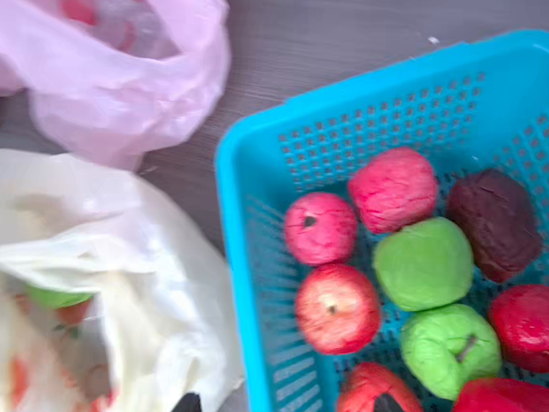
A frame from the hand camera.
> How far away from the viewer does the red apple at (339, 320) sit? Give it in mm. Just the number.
244
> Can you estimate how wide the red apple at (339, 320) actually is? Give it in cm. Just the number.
6.7
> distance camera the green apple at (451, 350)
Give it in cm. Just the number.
22.9
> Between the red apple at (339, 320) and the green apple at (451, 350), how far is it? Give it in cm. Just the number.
8.0
